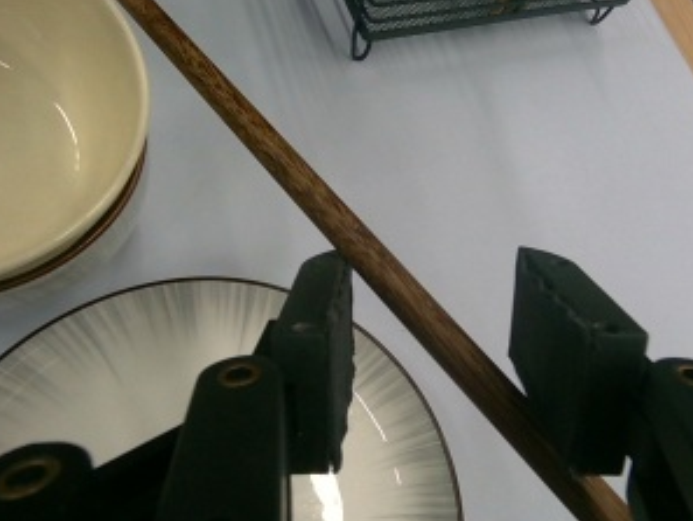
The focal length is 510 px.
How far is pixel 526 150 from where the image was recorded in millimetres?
300

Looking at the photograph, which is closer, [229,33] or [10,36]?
[10,36]

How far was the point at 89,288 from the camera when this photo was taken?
226 millimetres

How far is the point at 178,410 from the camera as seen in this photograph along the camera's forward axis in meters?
0.206

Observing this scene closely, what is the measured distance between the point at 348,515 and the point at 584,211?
0.701ft

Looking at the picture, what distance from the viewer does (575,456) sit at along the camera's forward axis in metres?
0.074

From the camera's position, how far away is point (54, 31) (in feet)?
0.620

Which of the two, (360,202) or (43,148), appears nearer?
(43,148)

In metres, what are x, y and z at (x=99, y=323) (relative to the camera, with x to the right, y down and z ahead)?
(-0.088, 0.023, 0.189)

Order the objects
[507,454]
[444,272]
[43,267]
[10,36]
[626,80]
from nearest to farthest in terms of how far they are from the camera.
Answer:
[43,267], [10,36], [507,454], [444,272], [626,80]

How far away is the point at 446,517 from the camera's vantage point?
7.32 inches

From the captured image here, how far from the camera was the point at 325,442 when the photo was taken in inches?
3.01

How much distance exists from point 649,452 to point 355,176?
0.219 m

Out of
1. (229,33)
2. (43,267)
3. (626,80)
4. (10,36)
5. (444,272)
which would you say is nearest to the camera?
(43,267)

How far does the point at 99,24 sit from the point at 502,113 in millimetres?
222

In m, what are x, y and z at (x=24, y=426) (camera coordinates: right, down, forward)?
(-0.112, 0.058, 0.185)

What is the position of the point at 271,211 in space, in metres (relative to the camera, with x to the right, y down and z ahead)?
(-0.036, -0.024, 0.254)

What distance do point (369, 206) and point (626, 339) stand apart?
0.204 meters

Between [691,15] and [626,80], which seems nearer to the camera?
[626,80]

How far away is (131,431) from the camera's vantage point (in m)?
0.200

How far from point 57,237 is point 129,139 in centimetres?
3.9

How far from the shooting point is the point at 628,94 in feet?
1.099

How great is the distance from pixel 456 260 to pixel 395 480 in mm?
115
